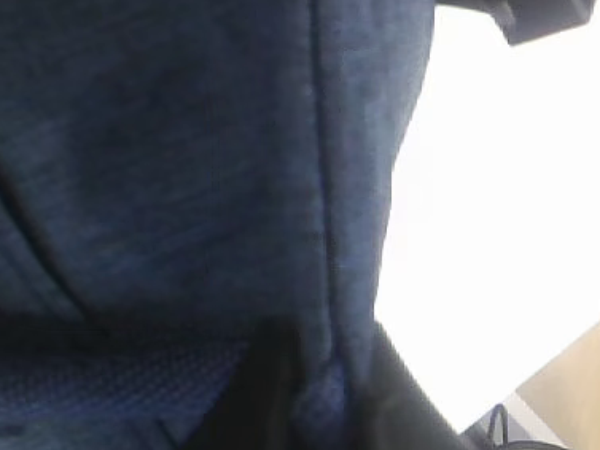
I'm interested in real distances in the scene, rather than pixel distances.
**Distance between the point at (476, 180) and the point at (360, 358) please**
About 244 millimeters apart.

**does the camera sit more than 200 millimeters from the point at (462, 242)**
Yes.

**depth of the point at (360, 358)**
Looks like 102 millimeters.

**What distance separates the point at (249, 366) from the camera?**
About 104 millimeters.

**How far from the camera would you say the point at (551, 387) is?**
I'd estimate 1302 millimeters.

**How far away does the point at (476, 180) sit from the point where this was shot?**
Estimated at 334 millimeters.

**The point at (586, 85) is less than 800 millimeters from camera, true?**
Yes.

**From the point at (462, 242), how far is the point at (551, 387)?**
approx 1056 millimeters

